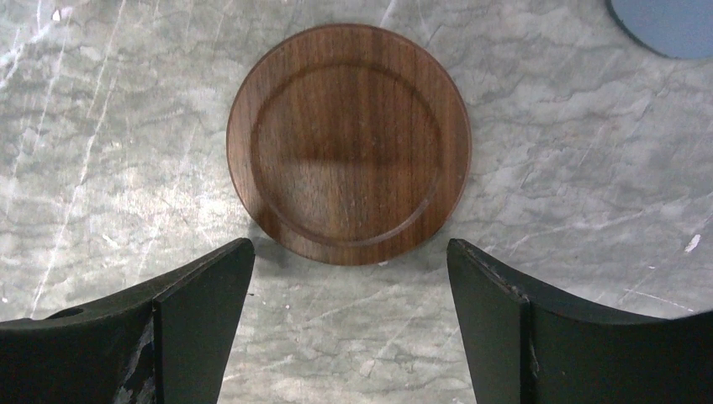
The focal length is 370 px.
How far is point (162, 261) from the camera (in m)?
0.16
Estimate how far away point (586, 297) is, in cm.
16.0
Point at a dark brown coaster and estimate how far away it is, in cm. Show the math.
Pixel: (349, 143)
Edge pixels: (226, 144), (471, 144)
Size in the image = 471 - 226 = 245 px
Real size ≈ 8.9 cm
Distance from the camera = focal length · real size / size in the image = 370 · 8.9 / 245 = 13.4 cm
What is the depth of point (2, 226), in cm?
15.3
